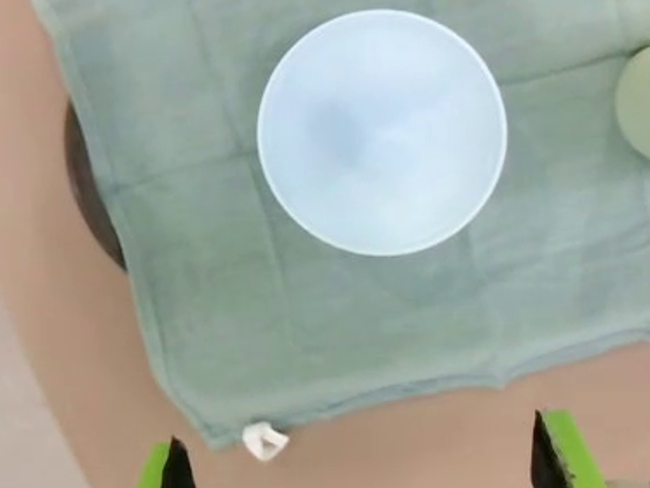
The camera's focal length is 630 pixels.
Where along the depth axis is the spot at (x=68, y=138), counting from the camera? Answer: about 320 mm
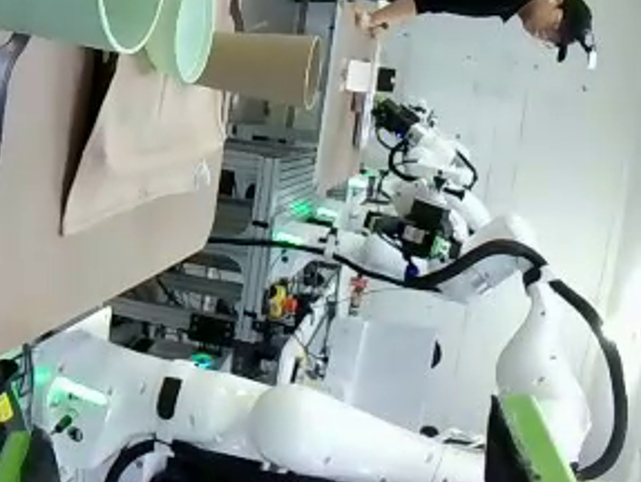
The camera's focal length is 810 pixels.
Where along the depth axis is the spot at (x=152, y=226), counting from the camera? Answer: about 973 mm
